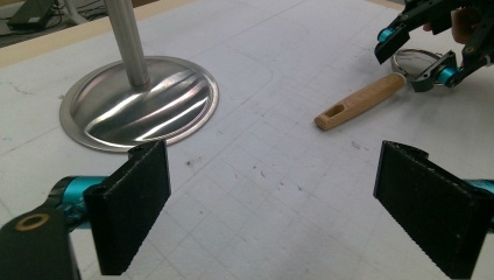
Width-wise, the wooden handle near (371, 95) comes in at 1.9 cm.
